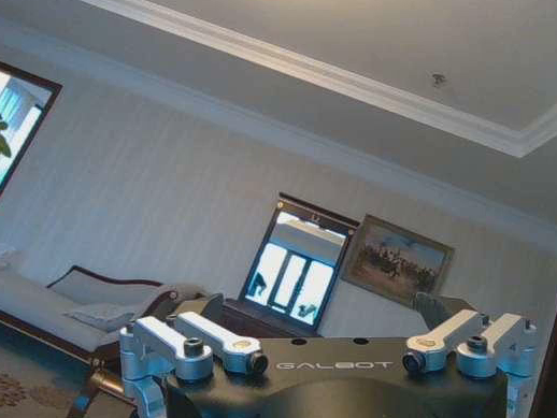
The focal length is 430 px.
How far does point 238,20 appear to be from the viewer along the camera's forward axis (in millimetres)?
2864

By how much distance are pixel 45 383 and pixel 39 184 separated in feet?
6.101

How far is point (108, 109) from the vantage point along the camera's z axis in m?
4.009

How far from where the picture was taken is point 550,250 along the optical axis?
141.33 inches

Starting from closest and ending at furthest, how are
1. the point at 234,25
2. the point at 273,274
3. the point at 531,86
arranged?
the point at 531,86 → the point at 234,25 → the point at 273,274

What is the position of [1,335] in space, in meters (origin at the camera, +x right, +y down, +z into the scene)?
(-2.073, 0.952, 3.265)

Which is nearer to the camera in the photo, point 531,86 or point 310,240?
point 531,86

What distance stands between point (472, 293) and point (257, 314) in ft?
6.075

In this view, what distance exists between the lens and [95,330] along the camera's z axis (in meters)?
2.902

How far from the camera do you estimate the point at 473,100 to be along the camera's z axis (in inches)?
103.68

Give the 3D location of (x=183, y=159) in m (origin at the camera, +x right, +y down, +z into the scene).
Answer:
(-0.859, -0.448, 3.882)

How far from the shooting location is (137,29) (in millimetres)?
3250

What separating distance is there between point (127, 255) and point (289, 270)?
55.47 inches

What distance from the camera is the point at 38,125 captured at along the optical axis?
4010 millimetres

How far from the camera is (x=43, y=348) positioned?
3306 millimetres

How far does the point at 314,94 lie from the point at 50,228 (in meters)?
2.585

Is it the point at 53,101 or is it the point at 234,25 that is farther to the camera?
the point at 53,101
